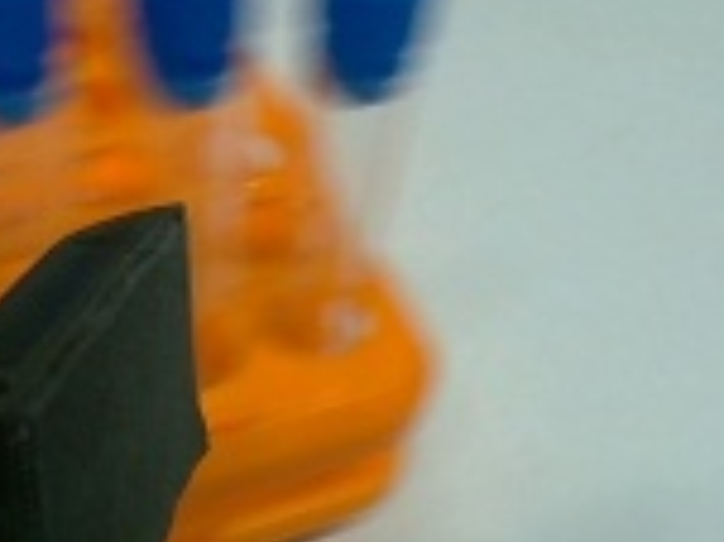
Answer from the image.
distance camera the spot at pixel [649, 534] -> ~0.213m
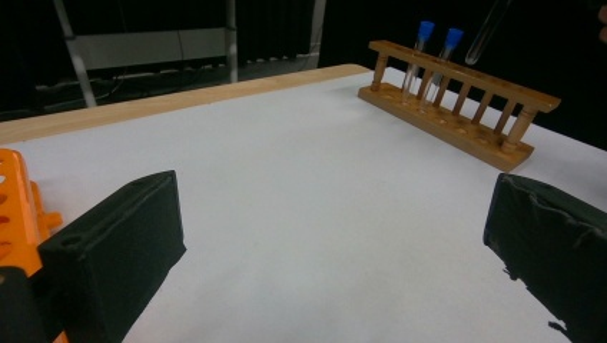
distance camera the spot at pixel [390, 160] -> ~0.354m
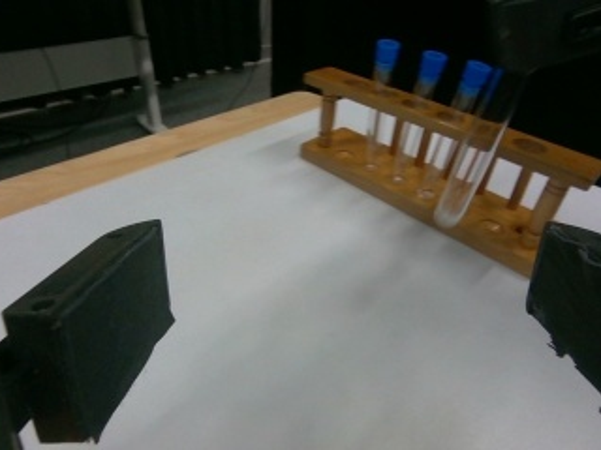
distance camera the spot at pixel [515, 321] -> ~0.259m
